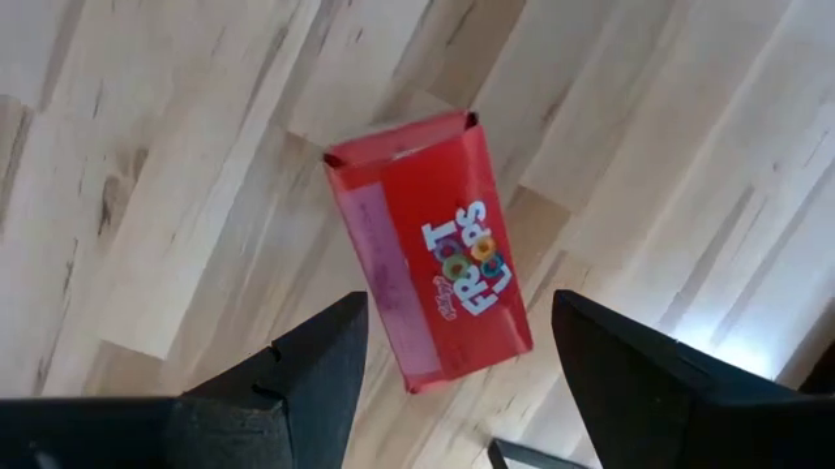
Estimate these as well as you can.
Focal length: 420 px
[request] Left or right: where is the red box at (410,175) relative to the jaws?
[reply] I'm going with left.
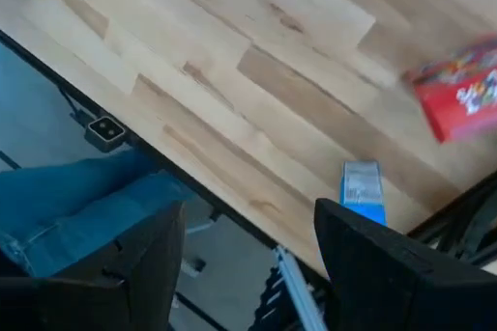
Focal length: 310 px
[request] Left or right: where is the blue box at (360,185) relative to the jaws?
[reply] I'm going with right.
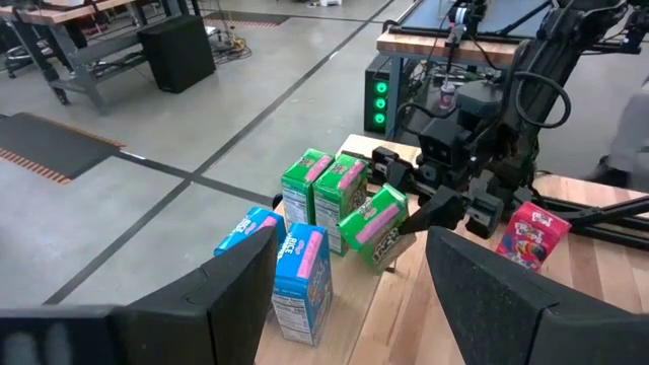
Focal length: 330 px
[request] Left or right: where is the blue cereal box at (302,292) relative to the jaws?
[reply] I'm going with left.
